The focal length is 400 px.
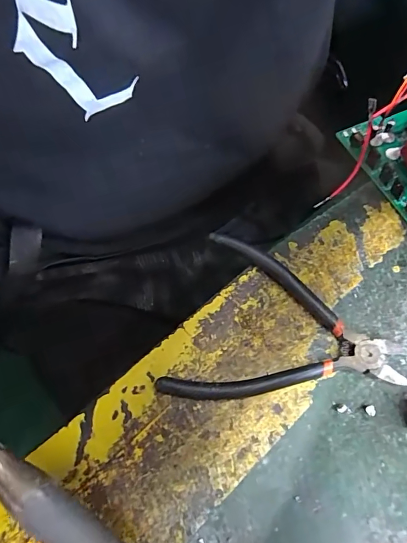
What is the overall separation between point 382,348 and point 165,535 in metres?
0.161

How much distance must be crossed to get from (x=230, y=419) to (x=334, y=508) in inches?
2.81

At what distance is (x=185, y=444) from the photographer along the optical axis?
0.742ft

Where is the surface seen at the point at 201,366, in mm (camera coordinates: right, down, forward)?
(-1, 59, 246)

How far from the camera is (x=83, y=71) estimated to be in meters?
0.227

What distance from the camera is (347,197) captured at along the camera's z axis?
0.298 metres

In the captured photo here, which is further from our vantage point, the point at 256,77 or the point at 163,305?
the point at 163,305

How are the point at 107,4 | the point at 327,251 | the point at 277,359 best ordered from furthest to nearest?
the point at 327,251, the point at 277,359, the point at 107,4

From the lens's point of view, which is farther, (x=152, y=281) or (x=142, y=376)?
(x=152, y=281)

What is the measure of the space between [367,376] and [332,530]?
0.286ft

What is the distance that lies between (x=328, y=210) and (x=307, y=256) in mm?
42

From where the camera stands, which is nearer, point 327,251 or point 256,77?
point 256,77

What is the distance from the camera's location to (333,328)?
0.809ft

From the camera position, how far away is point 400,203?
11.41 inches

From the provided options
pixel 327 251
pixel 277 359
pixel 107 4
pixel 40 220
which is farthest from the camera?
pixel 40 220

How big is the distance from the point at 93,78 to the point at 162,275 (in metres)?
0.178

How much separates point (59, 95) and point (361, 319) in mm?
230

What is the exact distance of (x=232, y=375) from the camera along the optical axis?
24.2 cm

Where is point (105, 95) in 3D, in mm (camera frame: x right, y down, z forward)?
(-57, -104, 248)

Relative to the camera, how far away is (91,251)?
1.219ft

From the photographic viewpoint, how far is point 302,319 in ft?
0.844

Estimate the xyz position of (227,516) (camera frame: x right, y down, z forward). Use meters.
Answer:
(0.013, 0.131, 0.209)

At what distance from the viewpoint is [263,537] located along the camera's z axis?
0.669ft
